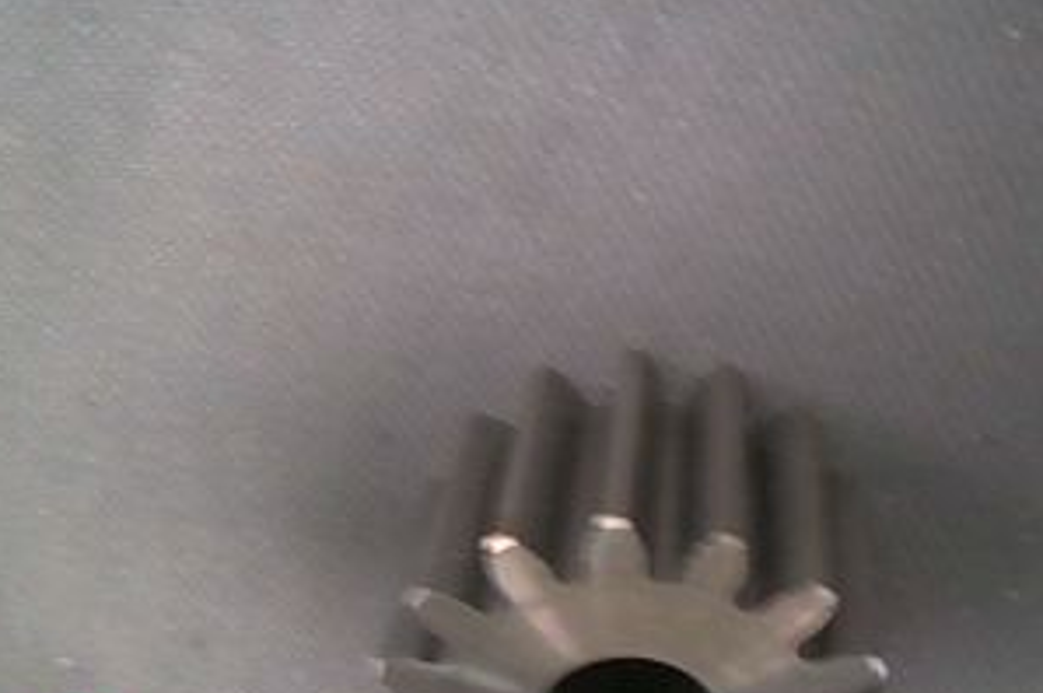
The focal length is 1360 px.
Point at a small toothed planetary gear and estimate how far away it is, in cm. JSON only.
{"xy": [649, 530], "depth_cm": 10.3}
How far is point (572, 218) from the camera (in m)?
0.112
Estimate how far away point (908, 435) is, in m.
0.122
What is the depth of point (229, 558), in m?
0.131
